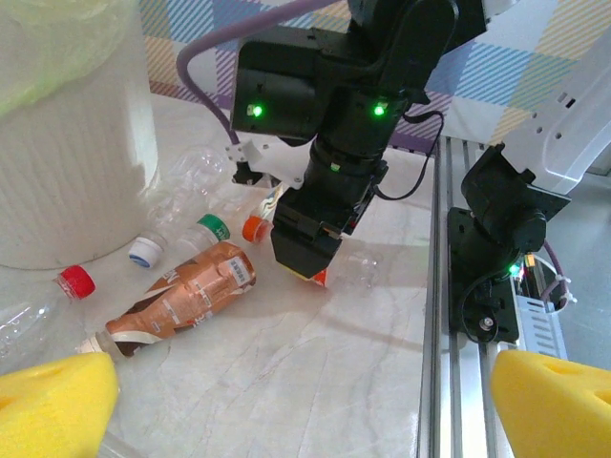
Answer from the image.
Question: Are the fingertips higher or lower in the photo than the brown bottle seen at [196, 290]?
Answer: lower

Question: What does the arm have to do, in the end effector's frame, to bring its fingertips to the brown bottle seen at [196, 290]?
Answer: left 0.094 metres, down 0.126 metres and forward 0.213 metres

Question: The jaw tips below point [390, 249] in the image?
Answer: yes

